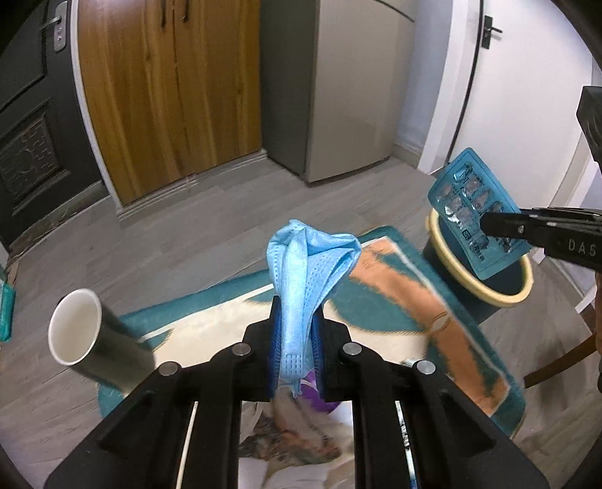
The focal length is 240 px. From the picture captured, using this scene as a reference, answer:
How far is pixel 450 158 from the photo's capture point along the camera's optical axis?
1213 millimetres

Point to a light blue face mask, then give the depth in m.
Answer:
(308,265), 0.112 m

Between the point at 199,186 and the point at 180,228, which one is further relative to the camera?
the point at 199,186

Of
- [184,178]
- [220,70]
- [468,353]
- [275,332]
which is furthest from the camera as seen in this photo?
[184,178]

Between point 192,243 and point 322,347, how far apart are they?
2.222 ft

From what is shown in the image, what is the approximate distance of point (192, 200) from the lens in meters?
0.81

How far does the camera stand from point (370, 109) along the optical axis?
0.79 metres

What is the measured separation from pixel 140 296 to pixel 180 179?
447mm

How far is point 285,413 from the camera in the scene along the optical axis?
200 mm

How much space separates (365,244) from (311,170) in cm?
53.8

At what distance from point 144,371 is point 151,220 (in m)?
0.68

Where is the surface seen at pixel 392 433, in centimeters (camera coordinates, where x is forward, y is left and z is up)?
(3.8, -2.1, -4.2)

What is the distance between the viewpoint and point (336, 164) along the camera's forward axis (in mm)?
874

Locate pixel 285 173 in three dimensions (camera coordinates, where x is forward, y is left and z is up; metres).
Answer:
(0.948, 0.064, 0.292)

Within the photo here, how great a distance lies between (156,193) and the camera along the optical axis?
2.376 feet

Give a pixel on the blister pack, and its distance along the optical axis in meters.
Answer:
(473, 204), 0.152 meters

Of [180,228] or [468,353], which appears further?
[180,228]

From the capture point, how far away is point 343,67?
0.59m

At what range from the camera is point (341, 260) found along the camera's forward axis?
0.12m

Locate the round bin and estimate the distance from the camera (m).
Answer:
[492,292], 0.266 m
